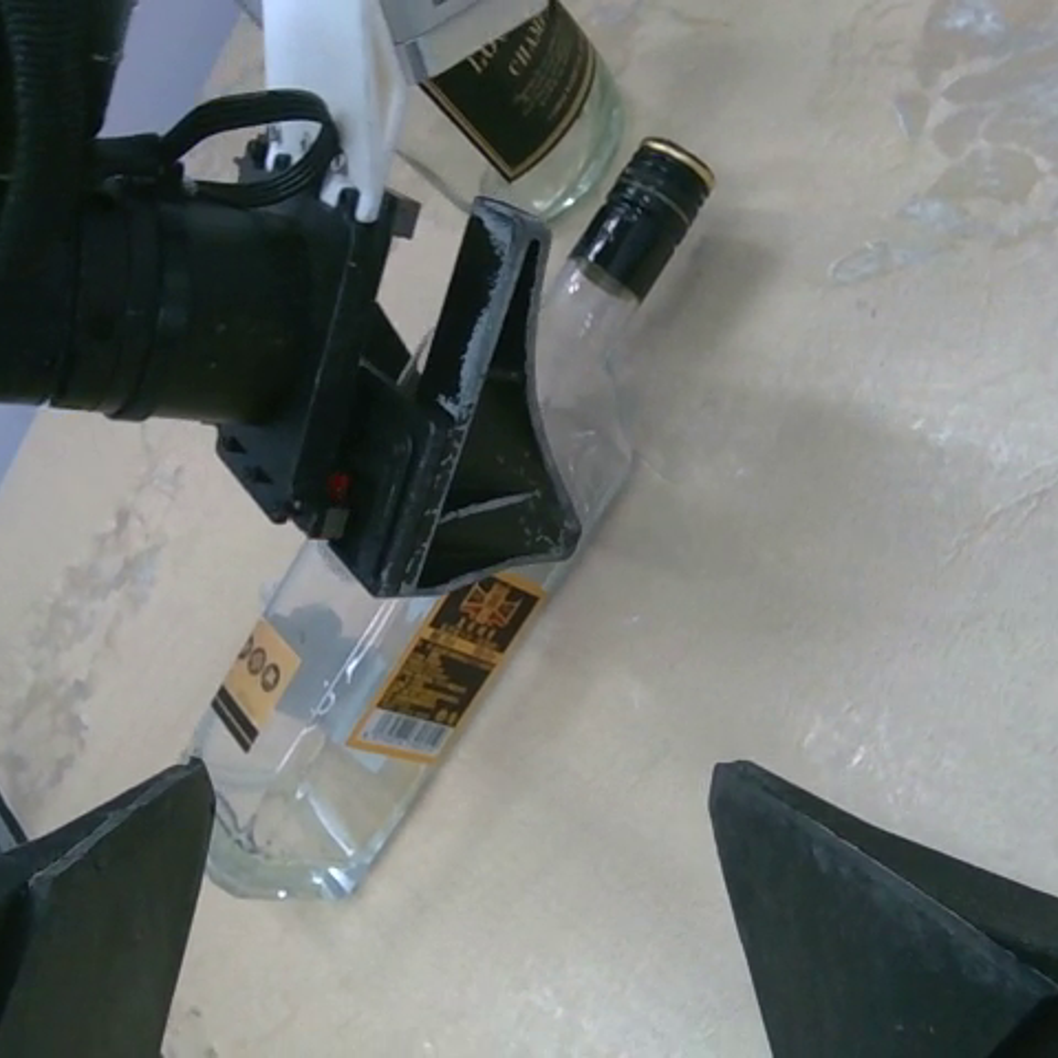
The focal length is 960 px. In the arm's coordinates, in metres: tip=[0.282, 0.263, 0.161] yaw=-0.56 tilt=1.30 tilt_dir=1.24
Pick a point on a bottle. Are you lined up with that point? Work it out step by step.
Bottle: pixel (406, 662)
Spot straight below the gripper: (819, 883)
Gap right in the picture: about -0.108 m
Gap up in the picture: about 0.075 m
Picture right, in the arm's axes = (cos(yaw), sin(yaw)) = (cos(-0.56), sin(-0.56)) = (0.847, -0.531)
Picture up, in the arm's axes = (-sin(yaw), cos(yaw)) = (0.531, 0.847)
Move = gap right * picture right + gap up * picture up = -0.108 * (0.847, -0.531) + 0.075 * (0.531, 0.847) = (-0.052, 0.121) m
New position = tip + move = (0.282, 0.263) + (-0.052, 0.121) = (0.230, 0.384) m
Length of the move = sqrt((-0.052)^2 + 0.121^2) = 0.132 m
Lined up (within 0.02 m)? 0.132 >= 0.02, so no
